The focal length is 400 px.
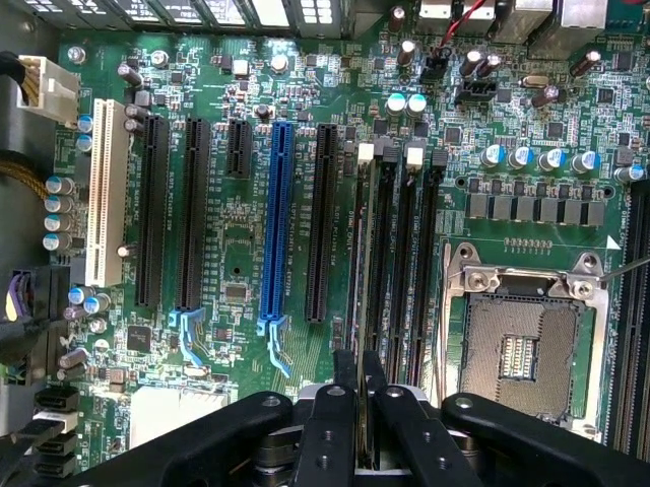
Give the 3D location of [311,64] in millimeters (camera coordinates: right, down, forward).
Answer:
(-6, -86, 186)

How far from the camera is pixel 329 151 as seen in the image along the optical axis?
18.1 centimetres

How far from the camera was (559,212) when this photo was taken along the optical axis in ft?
0.580

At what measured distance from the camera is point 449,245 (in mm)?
184

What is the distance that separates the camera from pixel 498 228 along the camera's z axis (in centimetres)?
18.4

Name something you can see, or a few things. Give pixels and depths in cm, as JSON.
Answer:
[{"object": "motherboard", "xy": [234, 253], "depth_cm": 19.2}, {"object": "processor socket", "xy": [522, 344], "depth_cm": 18.3}, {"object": "ram", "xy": [364, 334], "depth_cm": 18.5}]

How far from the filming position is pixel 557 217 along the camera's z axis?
0.580ft

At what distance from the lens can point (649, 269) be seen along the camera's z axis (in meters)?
0.180

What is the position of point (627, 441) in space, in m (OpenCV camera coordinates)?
(0.139, 0.089, 0.182)

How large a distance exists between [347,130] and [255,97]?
47mm

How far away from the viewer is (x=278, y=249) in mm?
183

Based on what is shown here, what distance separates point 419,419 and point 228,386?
4.92 inches

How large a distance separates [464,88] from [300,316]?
128 millimetres

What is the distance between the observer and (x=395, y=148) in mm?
167

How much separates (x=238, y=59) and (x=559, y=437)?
190 mm
